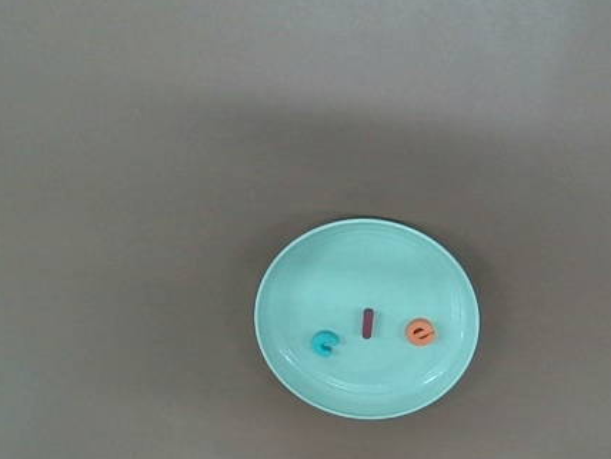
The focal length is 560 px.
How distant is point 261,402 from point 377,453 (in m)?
0.131

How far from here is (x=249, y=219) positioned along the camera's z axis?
49.1 centimetres

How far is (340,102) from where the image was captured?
44.8 cm

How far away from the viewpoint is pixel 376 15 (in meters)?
0.424

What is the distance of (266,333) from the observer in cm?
50.0

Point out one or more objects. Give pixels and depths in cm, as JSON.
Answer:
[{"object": "green plate", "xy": [331, 285], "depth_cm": 49.3}]

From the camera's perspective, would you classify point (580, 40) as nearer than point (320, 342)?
Yes

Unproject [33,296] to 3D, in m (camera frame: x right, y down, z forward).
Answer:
(-0.257, 0.065, 0.549)

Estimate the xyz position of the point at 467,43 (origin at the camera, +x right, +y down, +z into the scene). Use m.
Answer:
(0.123, -0.140, 0.420)

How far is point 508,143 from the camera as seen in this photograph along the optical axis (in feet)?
1.431

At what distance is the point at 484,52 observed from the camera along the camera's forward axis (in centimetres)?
41.9

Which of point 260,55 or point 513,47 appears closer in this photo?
point 513,47

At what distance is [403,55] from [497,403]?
0.332 metres

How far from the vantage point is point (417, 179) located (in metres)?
0.457

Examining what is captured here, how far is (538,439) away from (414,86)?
362 millimetres

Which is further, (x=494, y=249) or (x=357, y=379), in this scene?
(x=357, y=379)

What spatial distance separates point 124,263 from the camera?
1.716 ft
